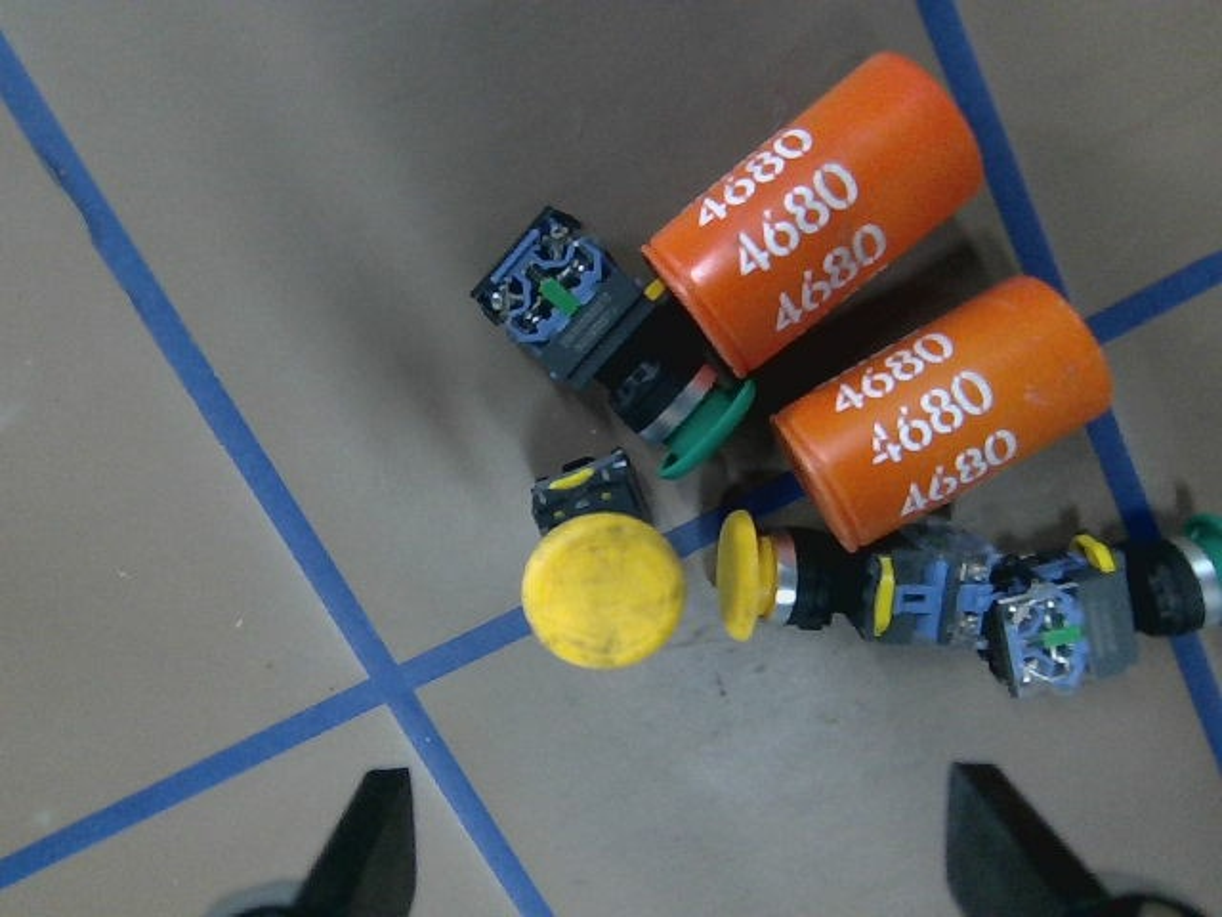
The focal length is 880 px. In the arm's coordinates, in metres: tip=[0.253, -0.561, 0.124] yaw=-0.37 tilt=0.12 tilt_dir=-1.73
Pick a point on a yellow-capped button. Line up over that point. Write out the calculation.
Yellow-capped button: pixel (604, 591)
Spot straight below the gripper: (662, 656)
Offset right in the image ≈ -0.013 m
Offset up in the image ≈ 0.017 m
Image right, in the arm's axes = (cos(yaw), sin(yaw)) = (cos(-0.37), sin(-0.37)) = (0.932, -0.362)
Image up, in the arm's axes = (-sin(yaw), cos(yaw)) = (0.362, 0.932)
Move = offset right × image right + offset up × image up = -0.013 × (0.932, -0.362) + 0.017 × (0.362, 0.932) = (-0.006, 0.021) m
Goal = tip + move = (0.253, -0.561) + (-0.006, 0.021) = (0.247, -0.540) m
Distance to move = √((-0.006)² + 0.021²) = 0.022 m
Lined up before the move (within 0.02 m)? 0.022 ≥ 0.02, so no
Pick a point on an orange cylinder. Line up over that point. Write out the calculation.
Orange cylinder: pixel (1007, 373)
Spot straight below the gripper: (662, 656)
Offset right in the image ≈ 0.091 m
Offset up in the image ≈ 0.063 m
Image right, in the arm's axes = (cos(yaw), sin(yaw)) = (cos(-0.37), sin(-0.37)) = (0.932, -0.362)
Image up, in the arm's axes = (-sin(yaw), cos(yaw)) = (0.362, 0.932)
Move = offset right × image right + offset up × image up = 0.091 × (0.932, -0.362) + 0.063 × (0.362, 0.932) = (0.108, 0.026) m
Goal = tip + move = (0.253, -0.561) + (0.108, 0.026) = (0.361, -0.535) m
Distance to move = √(0.108² + 0.026²) = 0.111 m
Lined up before the move (within 0.02 m)? 0.111 ≥ 0.02, so no
